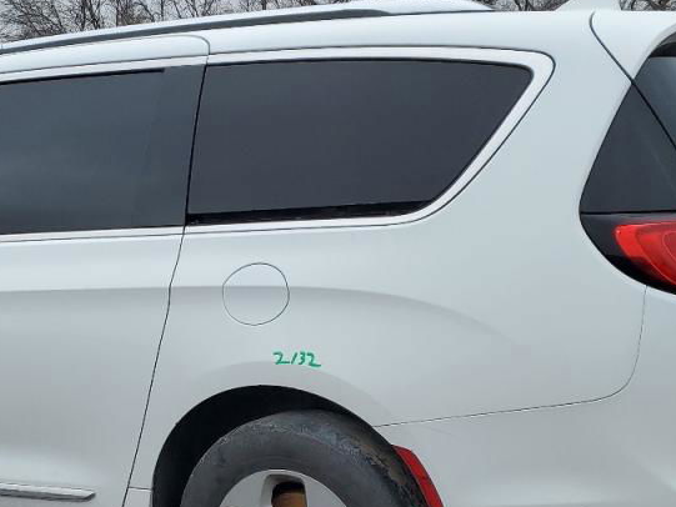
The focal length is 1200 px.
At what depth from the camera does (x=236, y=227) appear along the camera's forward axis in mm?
3212

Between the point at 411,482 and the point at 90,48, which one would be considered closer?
the point at 411,482

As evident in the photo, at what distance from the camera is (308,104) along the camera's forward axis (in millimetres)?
3257

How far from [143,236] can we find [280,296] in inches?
20.1

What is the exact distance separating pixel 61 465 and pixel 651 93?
6.19 feet

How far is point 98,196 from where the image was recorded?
3487mm

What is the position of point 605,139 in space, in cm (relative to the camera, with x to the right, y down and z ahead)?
(60, -26, 288)

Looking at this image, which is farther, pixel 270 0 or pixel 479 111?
pixel 270 0

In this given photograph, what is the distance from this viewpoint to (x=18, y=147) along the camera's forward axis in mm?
3712

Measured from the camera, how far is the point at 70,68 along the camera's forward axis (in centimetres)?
373

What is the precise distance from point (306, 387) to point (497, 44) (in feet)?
3.16

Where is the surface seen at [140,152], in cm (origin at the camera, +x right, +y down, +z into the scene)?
(-57, -29, 346)

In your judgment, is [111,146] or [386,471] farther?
[111,146]

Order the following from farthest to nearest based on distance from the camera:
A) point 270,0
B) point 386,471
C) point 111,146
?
point 270,0 > point 111,146 > point 386,471

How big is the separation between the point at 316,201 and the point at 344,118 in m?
0.24

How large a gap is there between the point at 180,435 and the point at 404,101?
42.4 inches

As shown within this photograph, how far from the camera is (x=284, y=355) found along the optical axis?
3.04 meters

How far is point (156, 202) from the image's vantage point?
3.38 metres

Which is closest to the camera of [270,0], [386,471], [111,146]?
[386,471]

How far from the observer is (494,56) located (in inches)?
120

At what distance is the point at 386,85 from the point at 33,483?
1551 millimetres

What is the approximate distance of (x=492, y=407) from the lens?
282 cm

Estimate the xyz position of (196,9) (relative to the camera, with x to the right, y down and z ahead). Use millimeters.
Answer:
(-6160, -10516, 52708)
